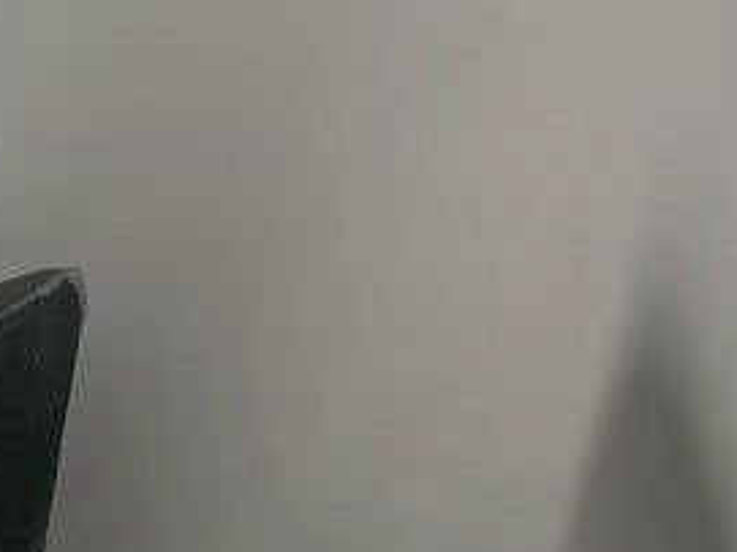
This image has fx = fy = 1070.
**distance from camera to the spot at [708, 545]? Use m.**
0.114 m

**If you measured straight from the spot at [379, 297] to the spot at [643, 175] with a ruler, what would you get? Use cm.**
4.0 cm

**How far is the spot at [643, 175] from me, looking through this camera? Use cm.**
13.5 cm

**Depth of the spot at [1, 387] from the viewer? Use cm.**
8.1 cm

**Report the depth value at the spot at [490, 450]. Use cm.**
11.5 cm

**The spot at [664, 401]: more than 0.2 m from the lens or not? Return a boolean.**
false

